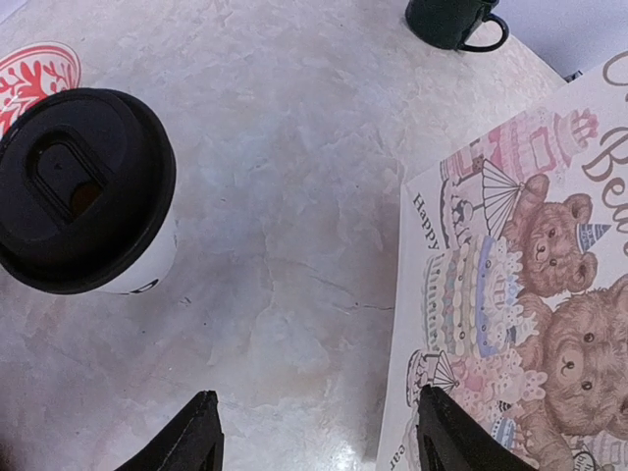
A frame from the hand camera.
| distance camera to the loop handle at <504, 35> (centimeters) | 29.7 |
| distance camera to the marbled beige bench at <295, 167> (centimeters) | 25.9 |
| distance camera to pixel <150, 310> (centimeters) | 20.6 |
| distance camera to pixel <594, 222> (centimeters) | 9.7 |
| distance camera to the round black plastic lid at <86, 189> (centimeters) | 10.3 |
